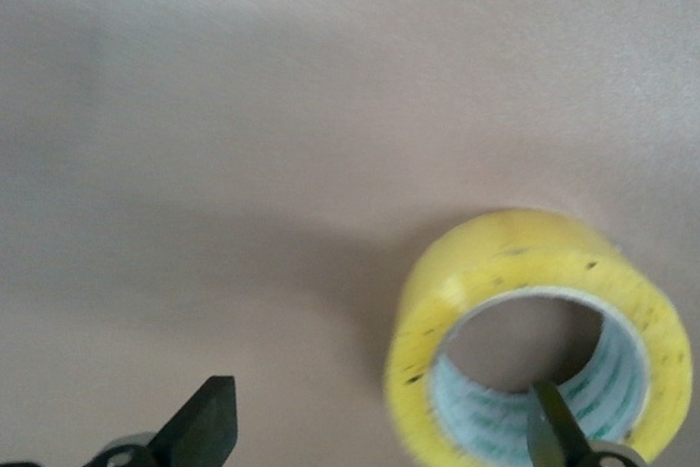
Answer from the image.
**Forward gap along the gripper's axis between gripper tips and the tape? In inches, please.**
1.4 inches

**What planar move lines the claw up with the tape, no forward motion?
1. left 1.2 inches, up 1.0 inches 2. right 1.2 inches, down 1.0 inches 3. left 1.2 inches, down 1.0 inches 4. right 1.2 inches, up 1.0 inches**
2

